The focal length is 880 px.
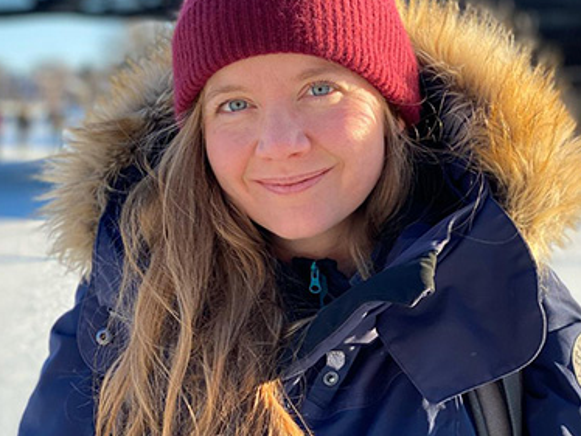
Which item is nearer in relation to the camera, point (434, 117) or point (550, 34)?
point (434, 117)

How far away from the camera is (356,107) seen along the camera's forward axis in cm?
123

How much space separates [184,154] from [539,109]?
1.68 feet

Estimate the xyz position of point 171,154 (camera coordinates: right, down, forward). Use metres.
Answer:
(-0.18, -0.10, 1.34)

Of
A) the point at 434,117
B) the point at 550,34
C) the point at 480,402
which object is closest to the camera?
the point at 480,402

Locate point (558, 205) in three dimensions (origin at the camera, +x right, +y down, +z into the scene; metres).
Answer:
(0.36, -0.02, 1.23)

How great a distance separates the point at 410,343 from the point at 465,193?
264mm

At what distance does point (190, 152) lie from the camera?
4.33ft

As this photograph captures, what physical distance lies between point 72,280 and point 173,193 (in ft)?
1.07

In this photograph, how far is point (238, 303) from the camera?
1244mm

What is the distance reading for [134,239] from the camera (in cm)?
130

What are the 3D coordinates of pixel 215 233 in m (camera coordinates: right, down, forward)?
(-0.11, 0.02, 1.31)

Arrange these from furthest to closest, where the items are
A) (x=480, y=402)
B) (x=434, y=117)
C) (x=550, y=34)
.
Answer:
(x=550, y=34)
(x=434, y=117)
(x=480, y=402)

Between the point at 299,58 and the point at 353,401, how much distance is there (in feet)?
1.55

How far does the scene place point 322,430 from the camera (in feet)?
3.77

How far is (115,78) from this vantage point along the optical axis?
5.23 ft

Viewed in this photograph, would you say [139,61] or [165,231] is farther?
[139,61]

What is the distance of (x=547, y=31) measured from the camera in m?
24.2

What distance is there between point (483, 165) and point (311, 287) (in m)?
0.30

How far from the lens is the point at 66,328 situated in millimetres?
1288

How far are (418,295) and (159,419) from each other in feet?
1.34

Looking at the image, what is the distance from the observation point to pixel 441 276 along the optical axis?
113cm
